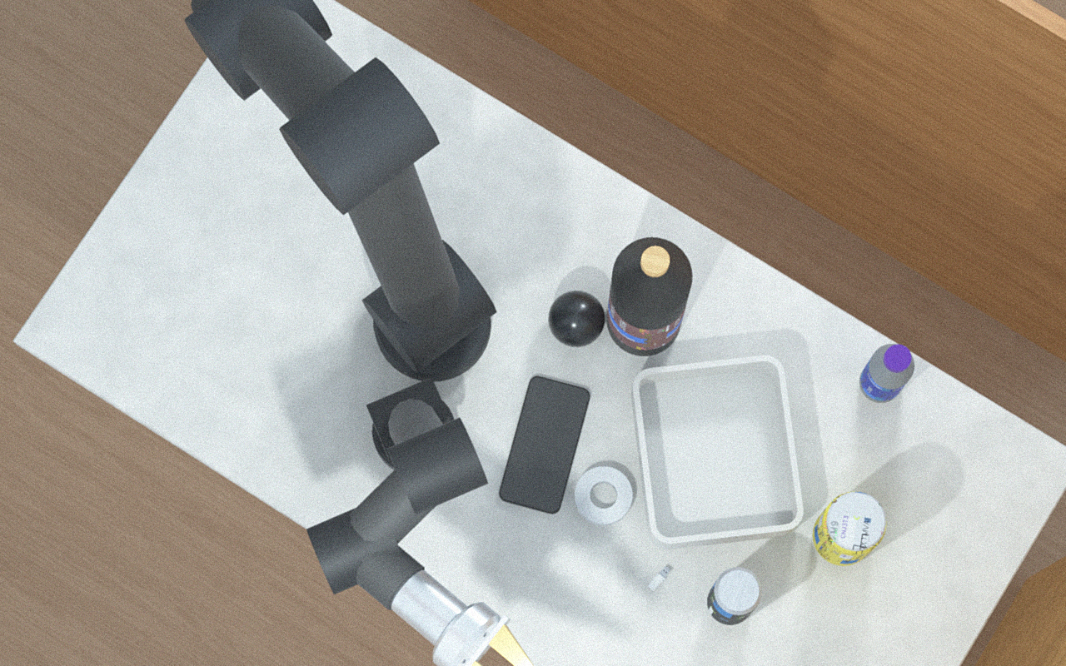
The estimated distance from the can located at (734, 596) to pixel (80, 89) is 164 cm.
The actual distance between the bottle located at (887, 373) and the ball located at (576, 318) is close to 36 cm.
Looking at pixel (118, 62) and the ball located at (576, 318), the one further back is pixel (118, 62).
